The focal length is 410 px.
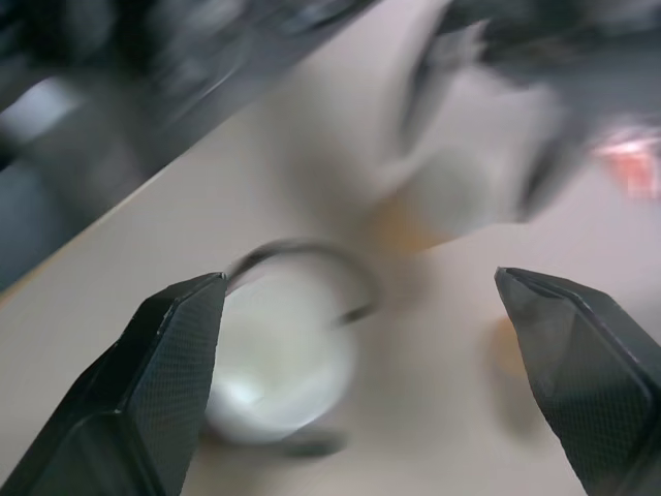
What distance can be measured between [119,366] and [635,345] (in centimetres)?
8.0

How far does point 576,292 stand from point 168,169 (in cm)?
30.6

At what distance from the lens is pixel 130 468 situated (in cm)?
6.0

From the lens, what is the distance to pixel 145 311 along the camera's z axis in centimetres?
7.3

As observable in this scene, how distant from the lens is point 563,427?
0.076 m

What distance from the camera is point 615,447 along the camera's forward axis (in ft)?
0.208

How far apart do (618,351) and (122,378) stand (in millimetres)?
76

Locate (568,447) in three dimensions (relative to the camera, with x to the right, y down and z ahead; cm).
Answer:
(4.5, 3.7, 7.4)

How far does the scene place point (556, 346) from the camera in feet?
0.253

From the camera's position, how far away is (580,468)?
71 mm

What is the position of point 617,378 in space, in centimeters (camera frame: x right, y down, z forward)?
(4.5, 2.0, 6.3)

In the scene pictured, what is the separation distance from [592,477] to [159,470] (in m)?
0.072

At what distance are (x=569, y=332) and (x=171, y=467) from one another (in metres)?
0.074

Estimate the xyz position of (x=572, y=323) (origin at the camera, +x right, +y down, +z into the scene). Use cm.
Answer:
(4.4, 1.4, 7.2)

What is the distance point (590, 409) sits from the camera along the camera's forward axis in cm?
6.8

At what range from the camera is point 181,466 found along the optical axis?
73mm

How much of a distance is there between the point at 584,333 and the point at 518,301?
0.073 ft

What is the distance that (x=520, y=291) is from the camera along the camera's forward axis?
90 mm
